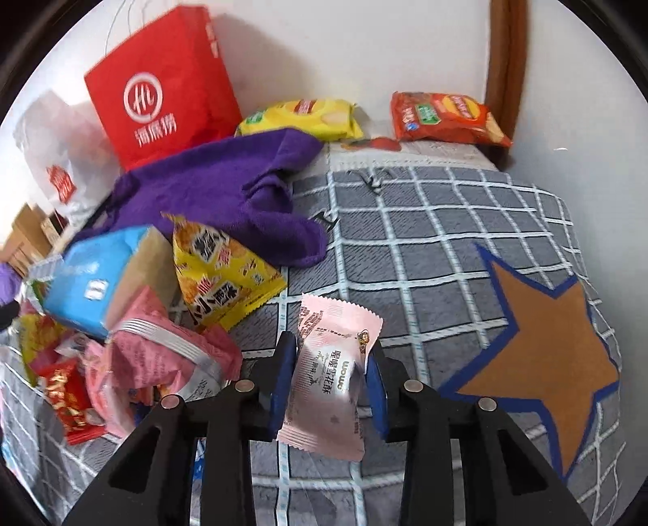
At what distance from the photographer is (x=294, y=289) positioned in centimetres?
16.9

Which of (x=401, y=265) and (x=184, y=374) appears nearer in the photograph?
(x=184, y=374)

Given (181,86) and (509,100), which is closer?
(181,86)

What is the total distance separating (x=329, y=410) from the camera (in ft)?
0.292

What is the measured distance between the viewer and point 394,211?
0.204m

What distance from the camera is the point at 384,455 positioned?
9.7 centimetres

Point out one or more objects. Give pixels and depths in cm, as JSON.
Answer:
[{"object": "pale pink snack packet", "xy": [324, 405], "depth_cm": 9.0}, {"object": "yellow packet", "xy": [219, 267], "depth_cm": 13.2}, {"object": "grey checked bedsheet", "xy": [425, 227], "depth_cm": 18.9}]

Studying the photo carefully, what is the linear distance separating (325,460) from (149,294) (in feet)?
0.449

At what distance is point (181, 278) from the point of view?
0.126 meters

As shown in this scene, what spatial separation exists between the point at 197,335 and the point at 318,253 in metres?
0.100

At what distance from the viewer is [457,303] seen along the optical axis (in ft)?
0.476

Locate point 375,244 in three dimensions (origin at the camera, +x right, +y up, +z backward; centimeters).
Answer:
(3.4, 2.3, -18.1)

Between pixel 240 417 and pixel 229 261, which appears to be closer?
pixel 240 417

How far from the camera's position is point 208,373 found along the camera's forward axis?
0.348 ft

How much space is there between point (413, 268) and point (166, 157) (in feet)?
1.298

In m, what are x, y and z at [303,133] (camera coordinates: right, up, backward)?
(-0.032, 0.176, -0.272)

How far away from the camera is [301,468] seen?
9.9 centimetres

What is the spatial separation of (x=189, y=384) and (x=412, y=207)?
209 mm
